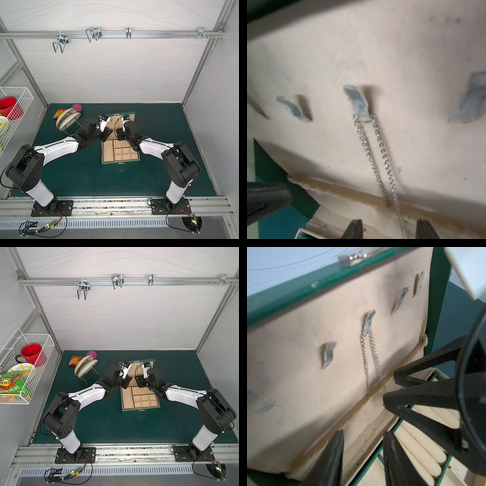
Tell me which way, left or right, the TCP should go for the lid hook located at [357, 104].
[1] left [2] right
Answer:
1
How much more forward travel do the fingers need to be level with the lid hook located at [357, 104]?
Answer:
11 mm
